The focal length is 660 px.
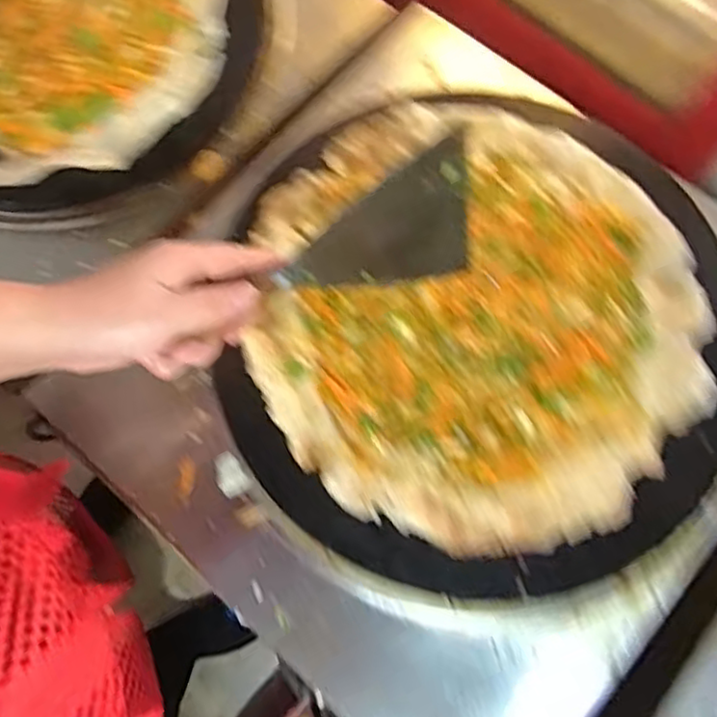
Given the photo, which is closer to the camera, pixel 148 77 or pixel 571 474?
pixel 571 474

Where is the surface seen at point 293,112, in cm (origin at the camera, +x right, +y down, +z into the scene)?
(-5.8, -21.9, 56.8)

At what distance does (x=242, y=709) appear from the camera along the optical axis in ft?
3.95

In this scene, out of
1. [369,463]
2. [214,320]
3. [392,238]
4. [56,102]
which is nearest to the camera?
[214,320]

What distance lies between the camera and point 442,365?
0.49 meters

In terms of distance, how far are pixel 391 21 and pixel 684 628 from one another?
53.8cm

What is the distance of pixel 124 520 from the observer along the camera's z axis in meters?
1.19

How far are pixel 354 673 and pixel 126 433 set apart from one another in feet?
1.02

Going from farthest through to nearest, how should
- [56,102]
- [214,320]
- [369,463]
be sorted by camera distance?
[56,102] > [369,463] > [214,320]

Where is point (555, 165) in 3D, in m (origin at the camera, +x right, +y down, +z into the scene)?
(0.153, -0.153, 0.530)

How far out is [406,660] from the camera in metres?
0.48

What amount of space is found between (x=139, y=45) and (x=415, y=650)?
0.53 meters

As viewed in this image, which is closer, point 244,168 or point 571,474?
point 571,474

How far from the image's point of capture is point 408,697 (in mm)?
468

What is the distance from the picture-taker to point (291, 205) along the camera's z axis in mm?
504

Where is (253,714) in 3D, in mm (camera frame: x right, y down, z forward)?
(-193, 634, 1216)

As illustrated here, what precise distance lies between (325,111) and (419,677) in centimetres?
43.9

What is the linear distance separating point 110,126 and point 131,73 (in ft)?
0.18

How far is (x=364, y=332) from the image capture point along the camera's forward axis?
488mm

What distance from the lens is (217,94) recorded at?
55.3cm

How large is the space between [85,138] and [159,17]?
0.13m

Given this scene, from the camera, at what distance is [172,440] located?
2.110ft

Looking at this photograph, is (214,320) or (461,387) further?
(461,387)
